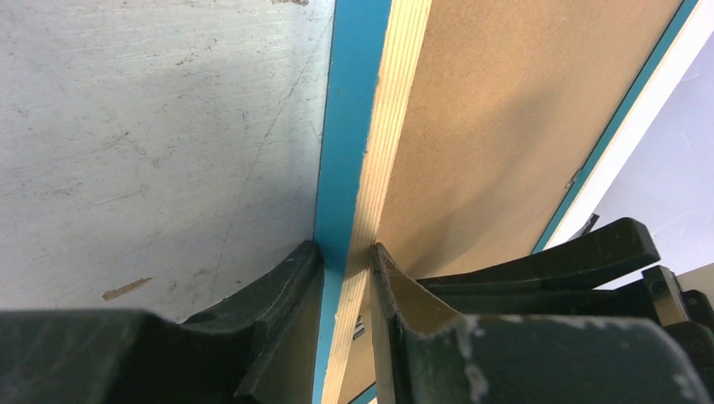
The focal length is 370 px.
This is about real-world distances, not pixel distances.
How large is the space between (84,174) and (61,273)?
0.028m

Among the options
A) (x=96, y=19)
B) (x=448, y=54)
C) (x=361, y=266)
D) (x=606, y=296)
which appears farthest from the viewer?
(x=606, y=296)

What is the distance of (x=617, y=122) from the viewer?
332mm

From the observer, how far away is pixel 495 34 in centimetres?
14.5

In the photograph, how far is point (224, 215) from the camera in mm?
112

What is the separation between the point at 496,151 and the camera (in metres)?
0.204

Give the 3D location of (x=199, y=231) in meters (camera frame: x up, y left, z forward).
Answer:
(-0.008, 0.046, 0.109)

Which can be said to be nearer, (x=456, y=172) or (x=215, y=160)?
(x=215, y=160)

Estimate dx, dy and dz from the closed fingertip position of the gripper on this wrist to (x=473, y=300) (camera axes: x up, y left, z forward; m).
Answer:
(-0.032, -0.067, 0.039)

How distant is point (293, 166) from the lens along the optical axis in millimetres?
119

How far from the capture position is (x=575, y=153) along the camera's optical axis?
0.313 meters

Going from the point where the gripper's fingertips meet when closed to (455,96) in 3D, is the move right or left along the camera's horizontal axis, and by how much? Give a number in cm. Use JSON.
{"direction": "right", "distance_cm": 4.6}

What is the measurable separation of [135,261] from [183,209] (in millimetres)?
20

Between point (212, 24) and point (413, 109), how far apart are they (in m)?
0.077

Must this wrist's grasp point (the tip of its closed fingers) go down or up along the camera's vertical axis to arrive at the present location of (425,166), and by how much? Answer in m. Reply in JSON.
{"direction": "up", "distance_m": 0.035}

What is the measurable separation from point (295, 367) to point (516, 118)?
0.176 meters

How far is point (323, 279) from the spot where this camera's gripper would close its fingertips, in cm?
1.6

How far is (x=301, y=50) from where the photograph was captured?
0.098m

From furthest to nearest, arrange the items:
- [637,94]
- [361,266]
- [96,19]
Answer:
[637,94], [361,266], [96,19]

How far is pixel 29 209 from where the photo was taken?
0.076m

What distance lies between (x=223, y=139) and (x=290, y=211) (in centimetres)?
4.1

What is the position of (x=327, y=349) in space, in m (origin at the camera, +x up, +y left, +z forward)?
(-0.070, 0.013, 0.179)

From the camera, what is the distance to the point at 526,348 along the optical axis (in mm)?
31

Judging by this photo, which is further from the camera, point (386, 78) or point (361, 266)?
point (361, 266)

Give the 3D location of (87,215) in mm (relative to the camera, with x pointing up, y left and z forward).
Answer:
(-2, 63, 85)

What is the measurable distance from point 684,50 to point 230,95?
560 millimetres
